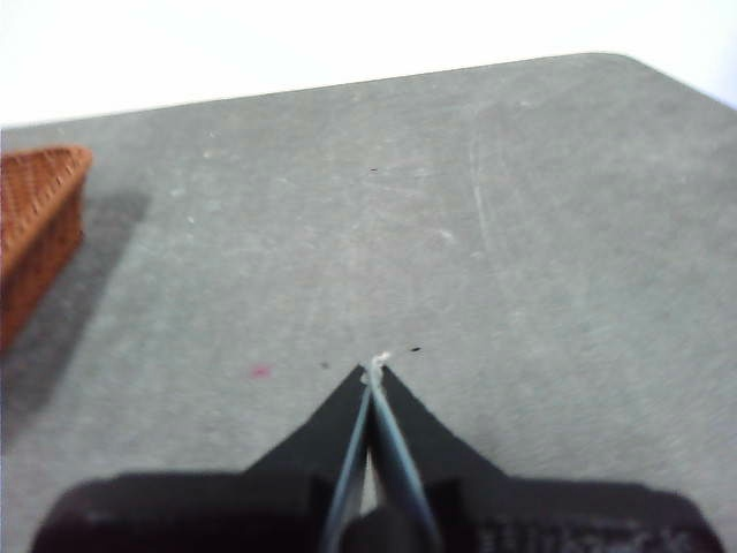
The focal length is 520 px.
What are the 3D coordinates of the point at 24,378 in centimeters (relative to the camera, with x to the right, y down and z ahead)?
(-20.3, 6.0, 30.0)

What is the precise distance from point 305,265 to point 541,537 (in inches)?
12.71

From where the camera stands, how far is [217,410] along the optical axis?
0.27 m

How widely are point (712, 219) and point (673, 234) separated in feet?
0.12

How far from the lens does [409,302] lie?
0.33 m

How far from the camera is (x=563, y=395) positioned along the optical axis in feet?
0.85

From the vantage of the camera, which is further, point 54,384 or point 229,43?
point 229,43

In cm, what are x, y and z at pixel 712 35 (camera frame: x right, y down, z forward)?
(46.6, -33.5, 72.3)

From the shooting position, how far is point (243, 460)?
245mm

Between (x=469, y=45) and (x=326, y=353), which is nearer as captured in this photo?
(x=326, y=353)

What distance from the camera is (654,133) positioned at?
0.49m

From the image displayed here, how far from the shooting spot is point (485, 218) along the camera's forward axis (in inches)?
15.67

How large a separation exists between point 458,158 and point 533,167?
70 millimetres

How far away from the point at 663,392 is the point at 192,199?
39.0 cm

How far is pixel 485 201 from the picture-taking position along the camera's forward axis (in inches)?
16.44

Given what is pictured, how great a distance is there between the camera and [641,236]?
358 millimetres

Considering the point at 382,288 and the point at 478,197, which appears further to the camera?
the point at 478,197
